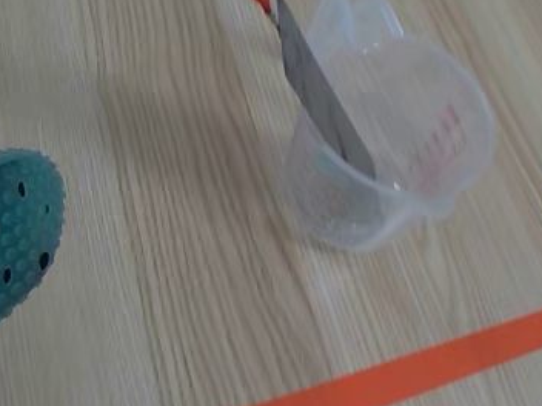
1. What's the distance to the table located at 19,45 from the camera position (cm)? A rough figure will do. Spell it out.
thirty-two centimetres
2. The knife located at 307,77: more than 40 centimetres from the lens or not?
nope
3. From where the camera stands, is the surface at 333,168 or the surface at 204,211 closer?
the surface at 333,168
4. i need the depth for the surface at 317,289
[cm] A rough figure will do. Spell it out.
thirty-one centimetres
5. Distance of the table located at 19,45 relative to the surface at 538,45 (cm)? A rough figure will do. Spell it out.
thirty-six centimetres
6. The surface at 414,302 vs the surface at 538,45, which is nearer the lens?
the surface at 414,302
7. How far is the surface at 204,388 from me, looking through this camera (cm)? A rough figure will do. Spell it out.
twenty-seven centimetres
